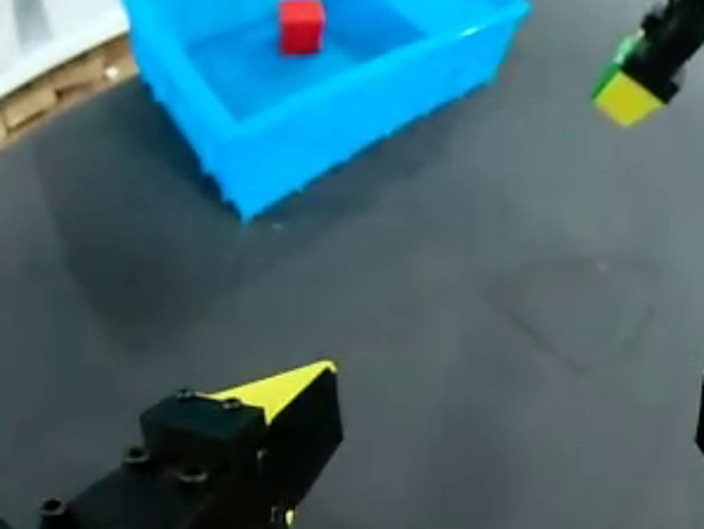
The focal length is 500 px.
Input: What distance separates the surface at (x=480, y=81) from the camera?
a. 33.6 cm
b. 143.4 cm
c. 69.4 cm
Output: a
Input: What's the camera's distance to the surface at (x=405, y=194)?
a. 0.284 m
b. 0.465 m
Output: a
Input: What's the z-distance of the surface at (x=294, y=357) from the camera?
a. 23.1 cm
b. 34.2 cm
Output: a
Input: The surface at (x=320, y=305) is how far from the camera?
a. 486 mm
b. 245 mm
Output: b
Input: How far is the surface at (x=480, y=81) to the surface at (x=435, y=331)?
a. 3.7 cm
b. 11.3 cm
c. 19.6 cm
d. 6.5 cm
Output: c
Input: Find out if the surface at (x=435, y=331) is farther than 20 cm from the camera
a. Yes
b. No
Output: a
